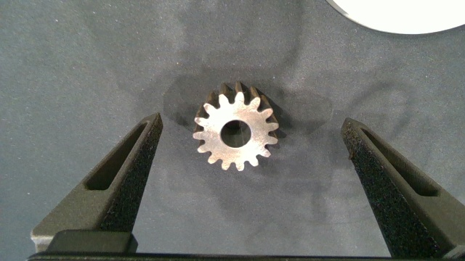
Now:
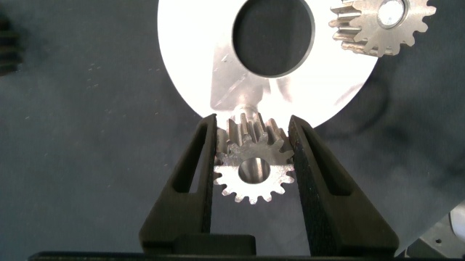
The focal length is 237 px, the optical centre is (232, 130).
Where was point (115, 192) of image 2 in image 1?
[147, 101]
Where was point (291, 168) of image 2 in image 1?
on the gripper
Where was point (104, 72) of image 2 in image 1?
out of view
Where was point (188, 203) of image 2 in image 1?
on the gripper
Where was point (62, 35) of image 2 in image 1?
out of view
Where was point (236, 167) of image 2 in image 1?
moved
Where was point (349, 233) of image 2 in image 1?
on the gripper
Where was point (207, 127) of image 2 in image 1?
on the gripper
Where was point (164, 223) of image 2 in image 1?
on the gripper
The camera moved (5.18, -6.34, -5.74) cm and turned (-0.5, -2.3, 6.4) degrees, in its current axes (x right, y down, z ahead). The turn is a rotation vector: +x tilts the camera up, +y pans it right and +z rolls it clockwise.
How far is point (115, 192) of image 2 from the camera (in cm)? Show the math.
In image 1: (147, 101)
Lens distortion: small
Without the rotation = (147, 101) rotated by (0.5, 2.3, -6.4) degrees = (155, 108)
Shift in y = 108 - 192 = -84 px
Pixels from centre = 108 - 130 = -22 px
Depth = (focal length · move down - pixels from centre · move ahead) / shift = (237 · (-6.34) - (-22) · (-5.74)) / (-84) = (-1502.58 - 126.28) / (-84) = -1628.86 / (-84) = 19.4 cm
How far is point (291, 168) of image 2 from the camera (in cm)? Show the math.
In image 1: it moves with the camera, so can't triangulate
Depth by eye ≈ 11.8 cm
